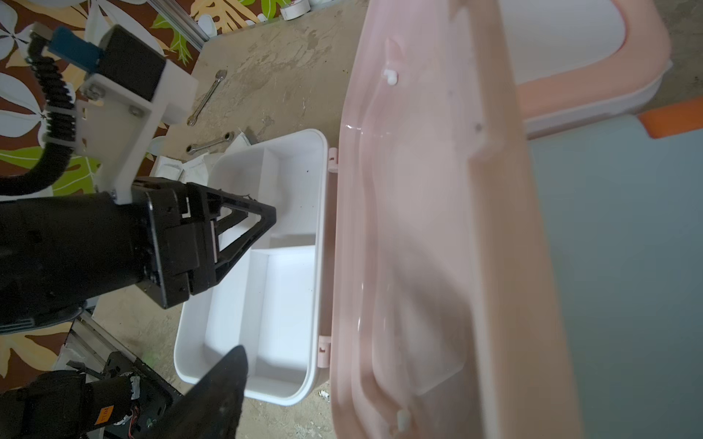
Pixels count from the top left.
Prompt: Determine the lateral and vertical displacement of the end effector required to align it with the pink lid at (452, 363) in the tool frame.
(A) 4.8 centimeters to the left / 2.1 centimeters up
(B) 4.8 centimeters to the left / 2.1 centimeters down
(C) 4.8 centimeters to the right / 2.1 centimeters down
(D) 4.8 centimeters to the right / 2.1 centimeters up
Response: C

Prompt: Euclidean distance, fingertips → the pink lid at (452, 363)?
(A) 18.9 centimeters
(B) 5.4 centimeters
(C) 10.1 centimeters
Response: B

